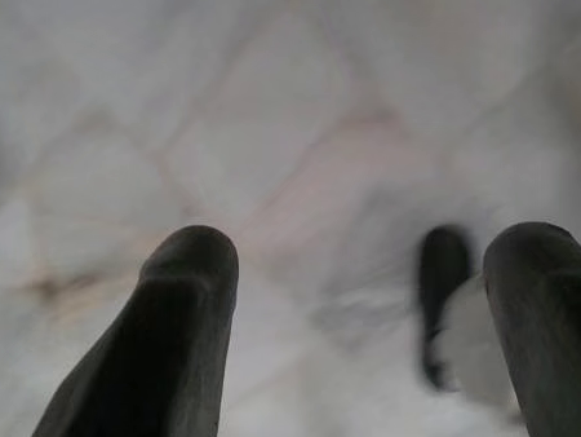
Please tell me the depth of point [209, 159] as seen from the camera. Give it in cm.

63.4 centimetres

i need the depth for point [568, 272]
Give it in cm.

7.8 centimetres

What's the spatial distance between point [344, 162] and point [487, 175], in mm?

165 millimetres

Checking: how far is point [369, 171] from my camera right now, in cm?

60.6 centimetres

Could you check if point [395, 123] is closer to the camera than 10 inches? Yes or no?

No

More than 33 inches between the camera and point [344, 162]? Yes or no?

No

